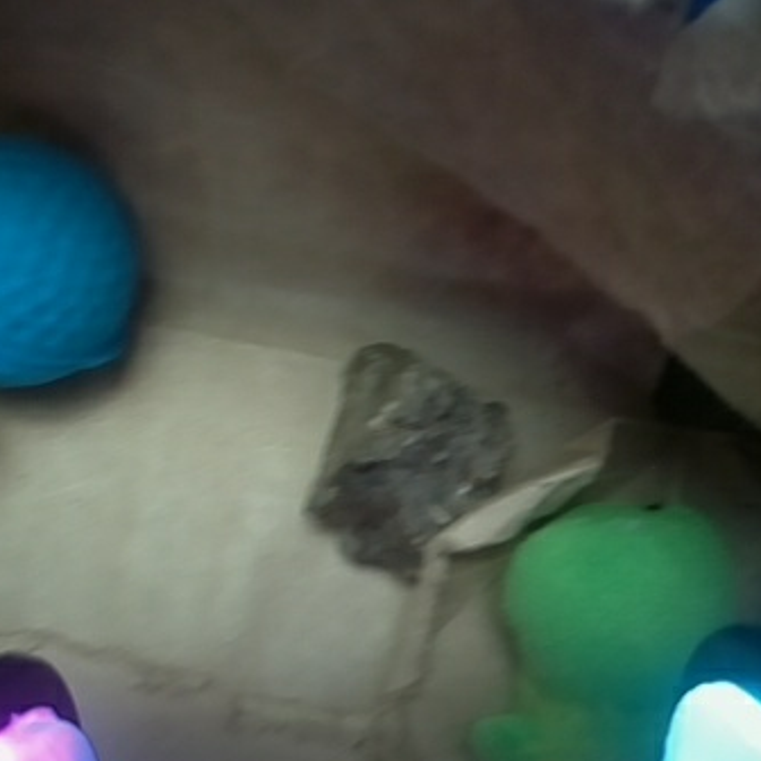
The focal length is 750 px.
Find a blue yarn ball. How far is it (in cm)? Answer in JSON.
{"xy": [3, 245], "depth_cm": 11.0}
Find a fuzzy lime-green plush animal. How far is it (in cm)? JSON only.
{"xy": [617, 590], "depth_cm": 10.8}
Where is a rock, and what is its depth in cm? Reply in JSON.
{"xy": [420, 449], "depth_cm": 11.9}
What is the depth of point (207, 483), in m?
0.14
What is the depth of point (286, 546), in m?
0.14
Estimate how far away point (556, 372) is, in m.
0.15
